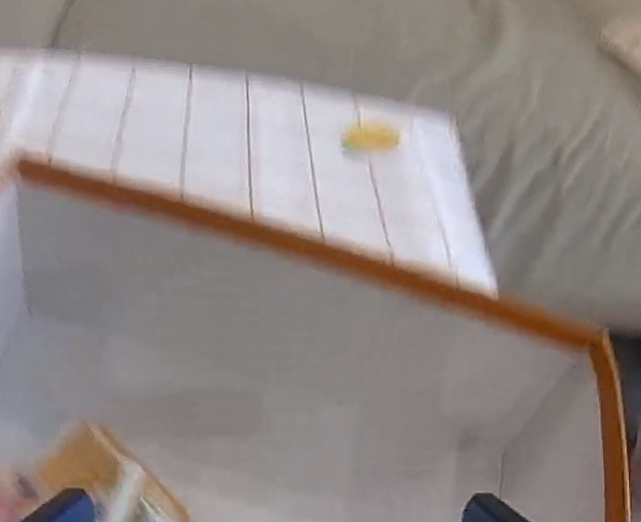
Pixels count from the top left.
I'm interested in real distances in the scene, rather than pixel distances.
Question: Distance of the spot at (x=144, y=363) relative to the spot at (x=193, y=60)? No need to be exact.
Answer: 33 cm

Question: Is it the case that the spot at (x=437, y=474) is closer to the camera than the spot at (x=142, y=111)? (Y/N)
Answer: Y

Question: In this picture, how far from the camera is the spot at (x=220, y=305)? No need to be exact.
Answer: 33 cm

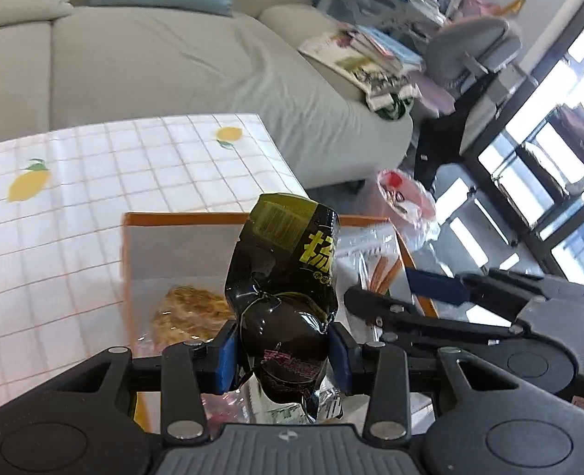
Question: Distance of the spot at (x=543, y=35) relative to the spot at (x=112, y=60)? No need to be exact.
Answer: 212 cm

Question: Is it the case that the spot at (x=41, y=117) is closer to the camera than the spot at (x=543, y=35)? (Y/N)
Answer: Y

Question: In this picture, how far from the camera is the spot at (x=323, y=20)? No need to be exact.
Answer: 107 cm

